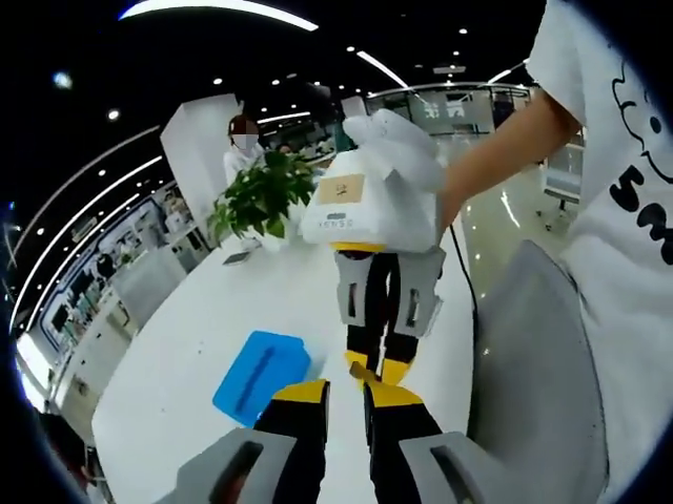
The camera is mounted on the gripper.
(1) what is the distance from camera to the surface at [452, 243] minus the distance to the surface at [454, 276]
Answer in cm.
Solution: ~8.9 cm
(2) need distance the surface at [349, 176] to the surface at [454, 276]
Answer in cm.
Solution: ~39.8 cm
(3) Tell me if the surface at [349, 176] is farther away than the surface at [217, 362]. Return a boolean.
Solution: false
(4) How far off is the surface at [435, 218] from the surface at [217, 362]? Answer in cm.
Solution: ~52.0 cm
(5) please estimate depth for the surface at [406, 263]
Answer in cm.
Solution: ~14.6 cm
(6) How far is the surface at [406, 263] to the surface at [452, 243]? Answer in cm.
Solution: ~43.6 cm
